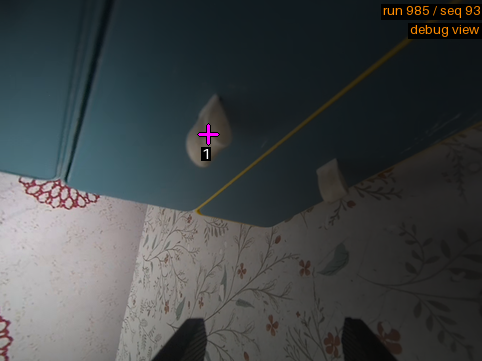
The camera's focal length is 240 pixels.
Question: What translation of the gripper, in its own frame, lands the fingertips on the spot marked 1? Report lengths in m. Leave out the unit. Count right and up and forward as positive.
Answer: (-0.022, +0.069, +0.018)

